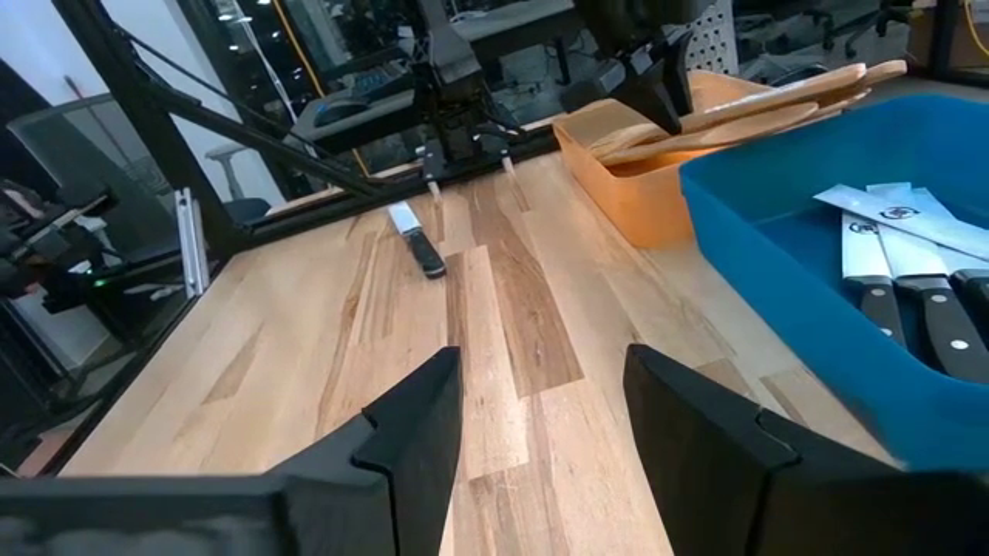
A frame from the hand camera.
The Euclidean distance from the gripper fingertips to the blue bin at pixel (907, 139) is 40.4 centimeters.
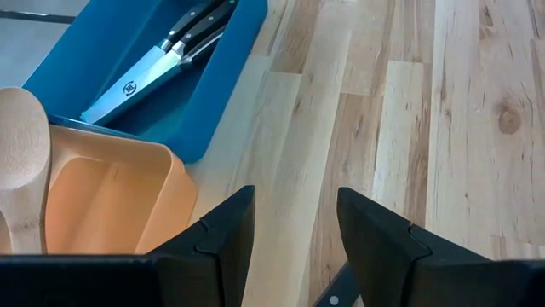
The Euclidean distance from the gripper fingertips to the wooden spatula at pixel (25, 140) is 25.4 centimeters.
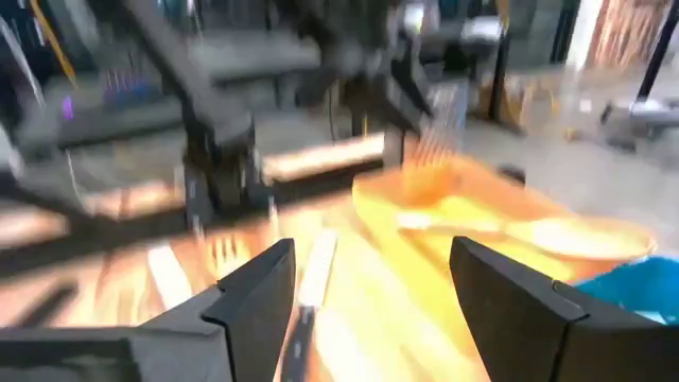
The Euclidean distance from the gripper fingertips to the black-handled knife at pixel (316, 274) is 31.3 centimeters.
